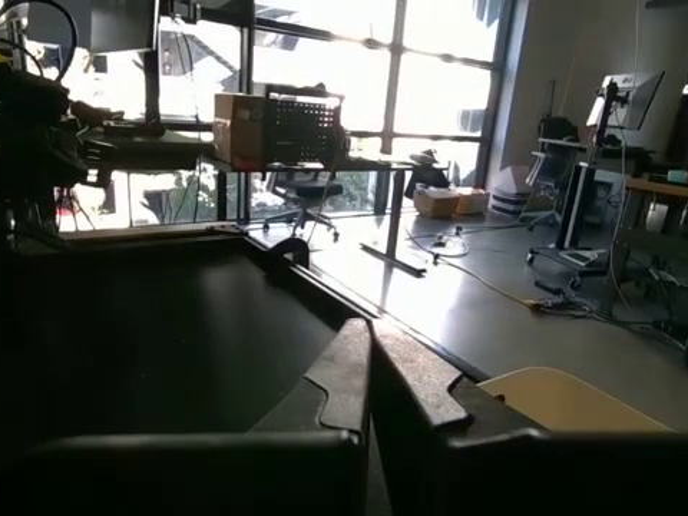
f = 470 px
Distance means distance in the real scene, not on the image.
[request] how far between the spot at pixel (204, 409) and the spot at pixel (373, 271)
[reply] 3.04 m
[request] how far between the spot at pixel (92, 344) and the spot at pixel (650, 195)
[reply] 3.12 m
[request] how far between the spot at pixel (417, 32) and the spot at pixel (363, 349)
[reply] 4.63 m
[request] Checking: how far is the spot at pixel (417, 32) from my camera right now?
[reply] Roughly 4.19 m.
[request] Work out how far the spot at pixel (204, 409) is from the camera's viewpoint.
[reply] Somewhere near 0.38 m.
[request] Which is the more faraway one, the spot at pixel (373, 271) or the spot at pixel (552, 232)?
[reply] The spot at pixel (552, 232), it's more distant.
[request] depth of the spot at pixel (92, 344)
[reply] That's 0.46 m.
